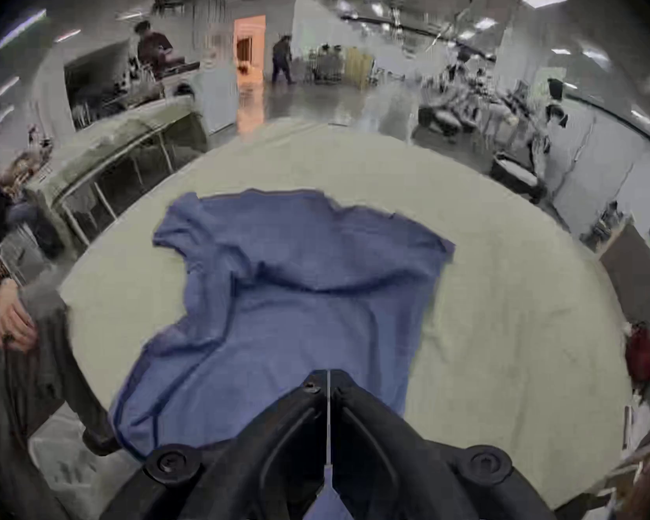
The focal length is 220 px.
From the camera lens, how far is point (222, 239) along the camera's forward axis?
0.347m

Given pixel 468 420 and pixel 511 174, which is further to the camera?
pixel 511 174

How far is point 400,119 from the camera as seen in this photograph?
282.3 cm

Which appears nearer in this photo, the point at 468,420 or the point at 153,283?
the point at 468,420

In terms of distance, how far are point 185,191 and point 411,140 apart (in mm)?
2532

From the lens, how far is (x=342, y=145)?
2.121 ft

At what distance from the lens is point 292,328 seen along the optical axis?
27.1 cm

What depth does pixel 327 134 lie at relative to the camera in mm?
693

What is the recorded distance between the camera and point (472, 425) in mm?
195

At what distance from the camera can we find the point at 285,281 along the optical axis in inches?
12.36

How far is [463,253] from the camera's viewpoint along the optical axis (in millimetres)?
401

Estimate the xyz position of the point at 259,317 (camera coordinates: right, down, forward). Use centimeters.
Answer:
(-8.7, 7.5, 27.9)

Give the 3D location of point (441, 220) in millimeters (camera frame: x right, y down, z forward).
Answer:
(265, -94, 461)

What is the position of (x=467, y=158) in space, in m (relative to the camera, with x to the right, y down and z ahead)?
(1.800, -1.333, 2.288)

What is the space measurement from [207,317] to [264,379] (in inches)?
4.42

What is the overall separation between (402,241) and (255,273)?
0.260m

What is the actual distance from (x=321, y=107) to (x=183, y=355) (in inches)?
129.55

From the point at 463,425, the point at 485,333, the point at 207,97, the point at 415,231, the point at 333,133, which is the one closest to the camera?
the point at 463,425

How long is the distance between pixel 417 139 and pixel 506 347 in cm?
271.0

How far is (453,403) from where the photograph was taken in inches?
8.57

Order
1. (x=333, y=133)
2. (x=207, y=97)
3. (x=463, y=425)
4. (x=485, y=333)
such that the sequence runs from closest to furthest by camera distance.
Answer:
(x=463, y=425) → (x=485, y=333) → (x=333, y=133) → (x=207, y=97)

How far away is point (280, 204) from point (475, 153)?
3.438 meters

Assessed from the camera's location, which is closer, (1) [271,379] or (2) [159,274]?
(1) [271,379]
